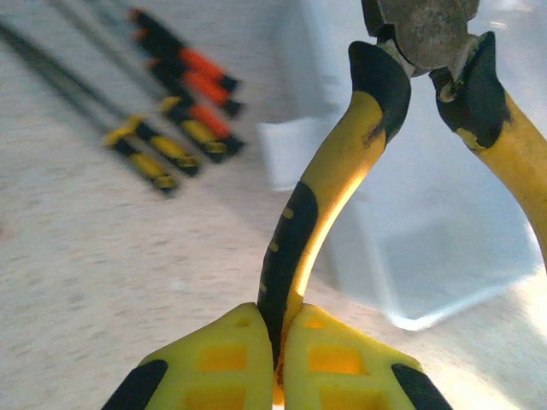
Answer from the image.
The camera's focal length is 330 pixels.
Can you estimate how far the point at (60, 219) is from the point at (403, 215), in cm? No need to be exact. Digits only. 28
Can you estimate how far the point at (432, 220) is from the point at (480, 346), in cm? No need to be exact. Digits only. 13
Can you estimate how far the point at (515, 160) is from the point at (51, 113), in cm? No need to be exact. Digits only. 26
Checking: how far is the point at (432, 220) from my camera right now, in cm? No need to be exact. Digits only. 32
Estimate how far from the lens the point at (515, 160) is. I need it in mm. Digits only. 83
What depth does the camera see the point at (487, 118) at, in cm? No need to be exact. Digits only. 8
